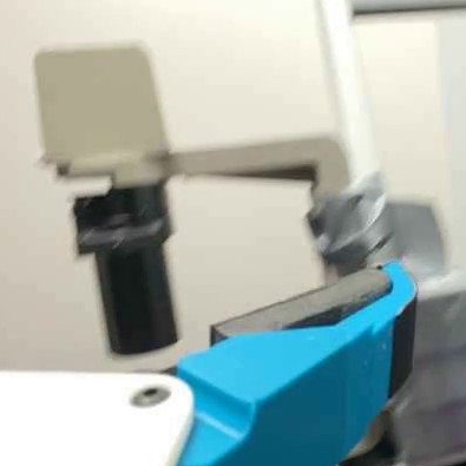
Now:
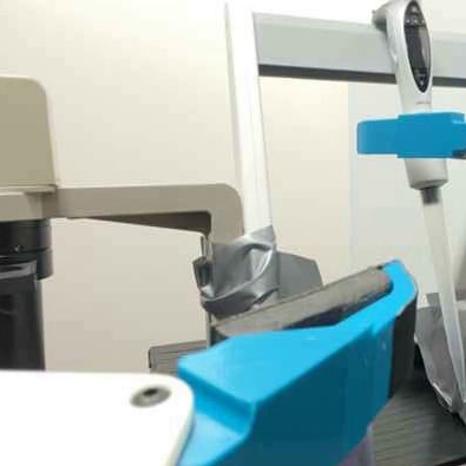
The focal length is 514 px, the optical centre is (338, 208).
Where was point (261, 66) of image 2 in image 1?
[354, 12]
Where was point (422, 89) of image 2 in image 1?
out of view
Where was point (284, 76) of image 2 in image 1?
[380, 18]
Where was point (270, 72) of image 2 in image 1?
[365, 16]
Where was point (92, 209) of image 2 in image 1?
[206, 167]
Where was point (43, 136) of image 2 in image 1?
[154, 100]
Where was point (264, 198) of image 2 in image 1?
[369, 145]
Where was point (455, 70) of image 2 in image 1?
out of view
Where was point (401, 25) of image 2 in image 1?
out of view
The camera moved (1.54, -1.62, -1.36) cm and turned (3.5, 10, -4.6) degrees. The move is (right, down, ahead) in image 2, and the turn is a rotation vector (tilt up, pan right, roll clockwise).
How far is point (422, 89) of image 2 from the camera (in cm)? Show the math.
Same point in image 1: out of view, so can't triangulate
Depth ≈ 43.6 cm
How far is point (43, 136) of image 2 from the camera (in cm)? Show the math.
Same point in image 1: (154, 100)
Lens distortion: small
With the camera's turn undone = (154, 100) rotated by (-3.5, -10, 4.6) degrees = (57, 106)
Disparity in y = 106 - 136 = -30 px
Pixels from centre = 106 - 208 = -102 px
Depth = (focal length × move down - pixels from centre × move ahead) / disparity = (514 × (-1.62) - (-102) × (-1.36)) / (-30) = (-832.68 - 138.72) / (-30) = -971.4 / (-30) = 32.4 cm
